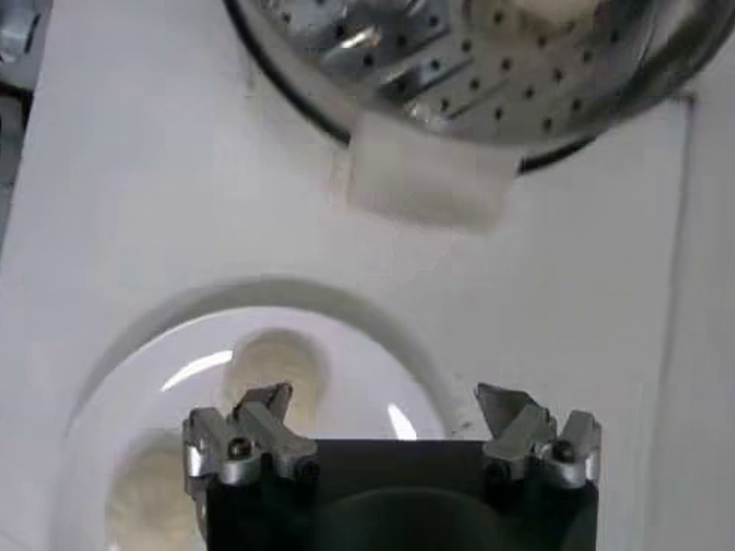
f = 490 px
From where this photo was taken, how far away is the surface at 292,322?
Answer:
15.6 inches
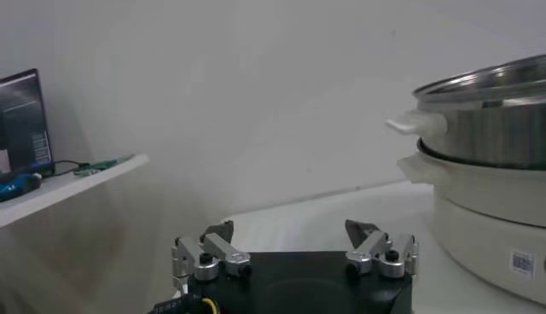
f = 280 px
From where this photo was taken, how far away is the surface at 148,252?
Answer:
31.4 inches
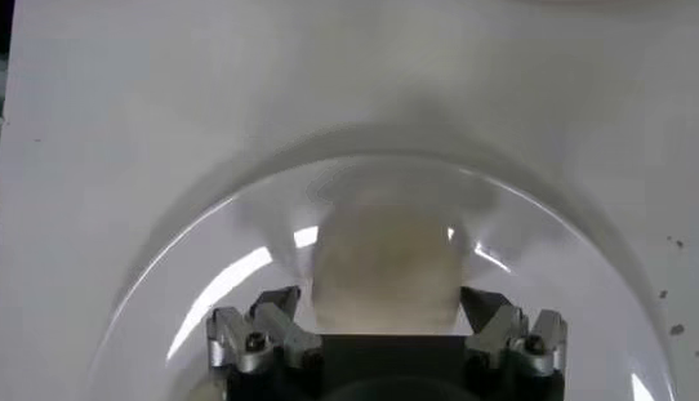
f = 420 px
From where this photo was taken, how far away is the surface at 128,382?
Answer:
9.1 inches
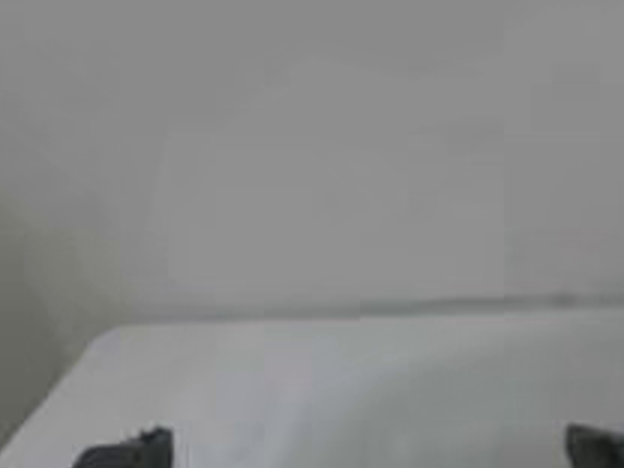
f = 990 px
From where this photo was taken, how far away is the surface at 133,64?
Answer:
28.0 inches
